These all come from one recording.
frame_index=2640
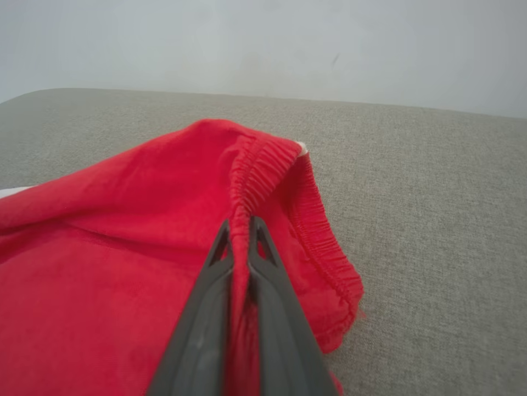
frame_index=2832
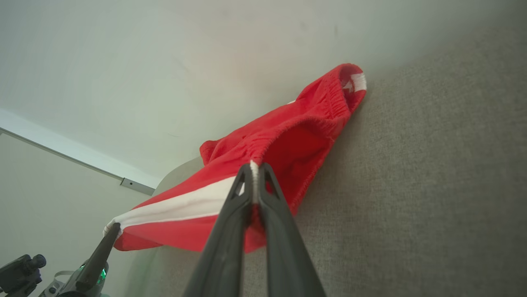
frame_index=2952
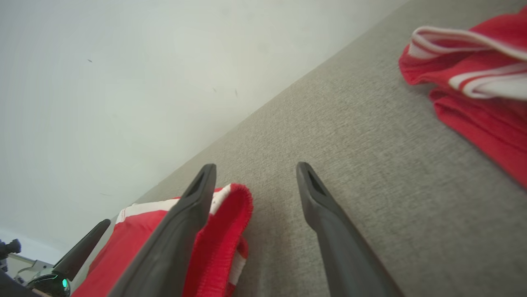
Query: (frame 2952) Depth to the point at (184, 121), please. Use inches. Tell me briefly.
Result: Roughly 16.8 inches from the viewpoint.
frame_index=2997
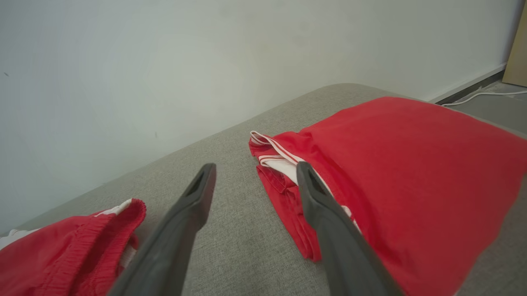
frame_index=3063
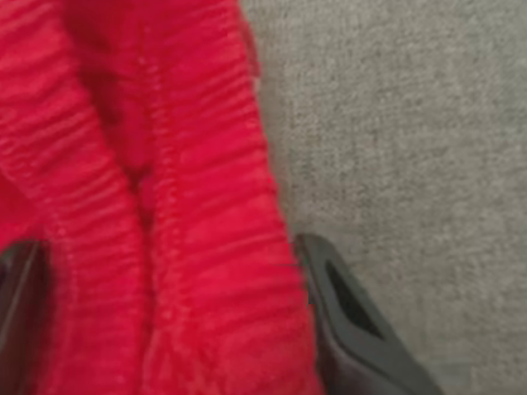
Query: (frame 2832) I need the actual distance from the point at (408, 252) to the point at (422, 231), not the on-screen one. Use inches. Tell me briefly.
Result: About 0.4 inches.
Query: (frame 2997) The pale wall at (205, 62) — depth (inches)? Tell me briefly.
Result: Approximately 16.0 inches.
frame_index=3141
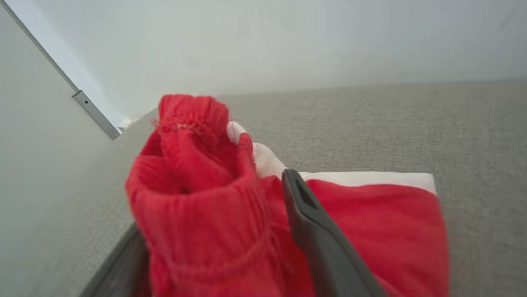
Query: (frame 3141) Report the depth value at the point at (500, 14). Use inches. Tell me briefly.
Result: 10.6 inches or so.
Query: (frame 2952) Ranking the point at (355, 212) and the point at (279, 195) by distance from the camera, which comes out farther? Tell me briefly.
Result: I'd go with the point at (279, 195).
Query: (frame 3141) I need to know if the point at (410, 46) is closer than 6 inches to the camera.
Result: no
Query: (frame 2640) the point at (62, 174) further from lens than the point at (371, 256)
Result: yes
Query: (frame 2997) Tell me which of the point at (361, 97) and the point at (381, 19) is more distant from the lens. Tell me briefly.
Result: I think the point at (381, 19).
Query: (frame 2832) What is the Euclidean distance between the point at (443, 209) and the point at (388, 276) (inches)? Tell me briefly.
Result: About 1.5 inches apart.
